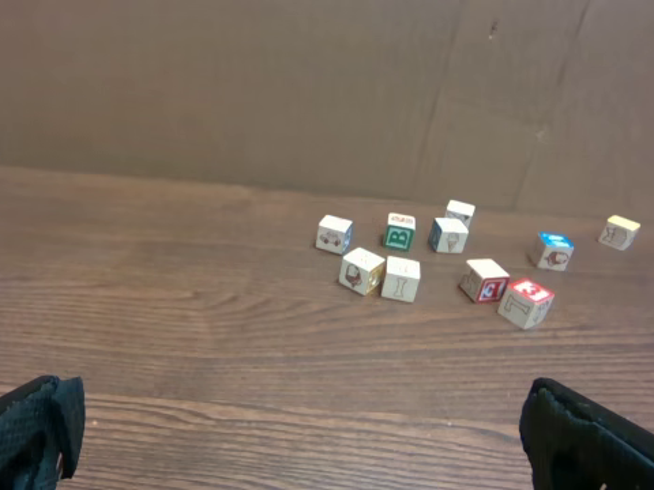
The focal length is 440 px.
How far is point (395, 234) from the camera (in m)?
0.491
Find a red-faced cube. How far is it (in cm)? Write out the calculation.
Location: (527, 298)
Opposite edges: (505, 292), (545, 315)
Size in the image = sqrt((545 - 505)**2 + (315 - 292)**2) = 46 px
Real size ~ 3.9 cm
Distance = focal length * real size / size in the image = 440 * 3.9 / 46 = 37.3 cm
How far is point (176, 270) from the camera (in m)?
0.426
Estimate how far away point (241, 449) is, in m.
0.268
